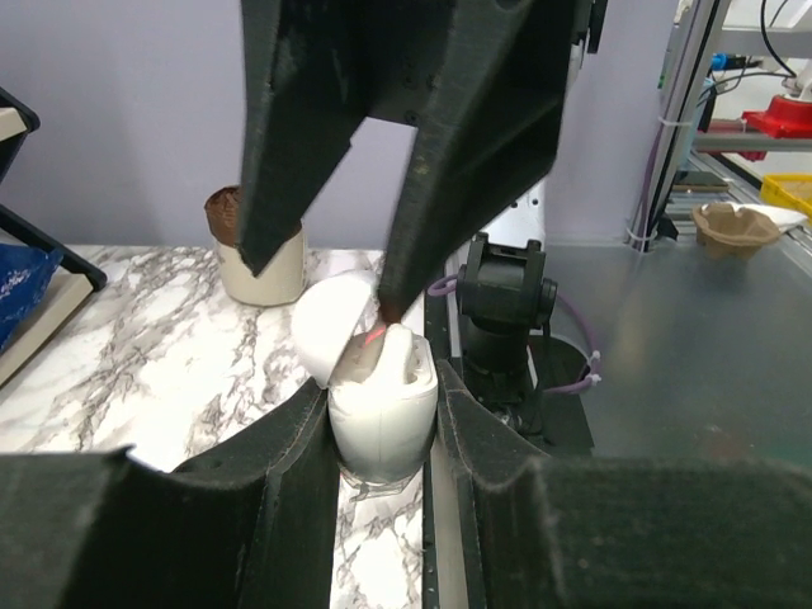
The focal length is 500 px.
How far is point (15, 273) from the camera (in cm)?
52.7
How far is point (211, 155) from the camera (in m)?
0.713
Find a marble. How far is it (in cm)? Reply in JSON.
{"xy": [165, 367], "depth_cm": 53.4}
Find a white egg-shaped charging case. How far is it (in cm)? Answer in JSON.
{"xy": [382, 381], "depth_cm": 10.1}
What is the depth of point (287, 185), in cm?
15.1
